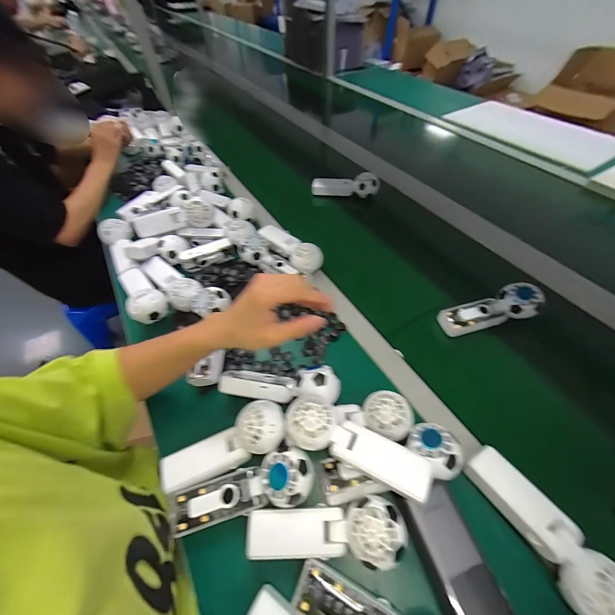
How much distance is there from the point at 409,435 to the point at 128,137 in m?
1.052

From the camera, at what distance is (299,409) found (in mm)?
331

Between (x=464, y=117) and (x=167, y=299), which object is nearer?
(x=167, y=299)

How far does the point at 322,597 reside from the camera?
10.98 inches

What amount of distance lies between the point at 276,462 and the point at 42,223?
0.811 metres

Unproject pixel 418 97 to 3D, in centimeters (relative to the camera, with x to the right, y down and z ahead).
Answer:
(50.3, -95.1, 123.6)

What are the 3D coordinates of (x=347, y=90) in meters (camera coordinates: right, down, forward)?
(0.187, -1.004, 1.262)

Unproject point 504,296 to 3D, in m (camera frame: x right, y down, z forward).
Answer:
(0.347, -0.019, 0.480)

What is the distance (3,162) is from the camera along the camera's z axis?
2.021 ft

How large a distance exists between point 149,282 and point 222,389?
302 mm

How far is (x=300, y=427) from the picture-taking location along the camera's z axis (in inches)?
12.72

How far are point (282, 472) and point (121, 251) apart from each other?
520 millimetres

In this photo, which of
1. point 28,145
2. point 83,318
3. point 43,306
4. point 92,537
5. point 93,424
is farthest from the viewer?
point 83,318

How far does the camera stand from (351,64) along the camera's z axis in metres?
1.408

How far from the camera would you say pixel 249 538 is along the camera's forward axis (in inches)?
12.01

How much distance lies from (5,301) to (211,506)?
3.018 feet

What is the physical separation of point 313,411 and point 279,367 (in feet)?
0.467

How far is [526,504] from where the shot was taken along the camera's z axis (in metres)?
0.311

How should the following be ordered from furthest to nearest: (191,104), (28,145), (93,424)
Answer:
(191,104) → (28,145) → (93,424)

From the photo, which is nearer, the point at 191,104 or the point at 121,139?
the point at 121,139

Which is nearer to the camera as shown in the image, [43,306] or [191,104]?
[43,306]

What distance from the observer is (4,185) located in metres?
0.620

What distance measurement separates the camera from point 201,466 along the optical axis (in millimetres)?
351
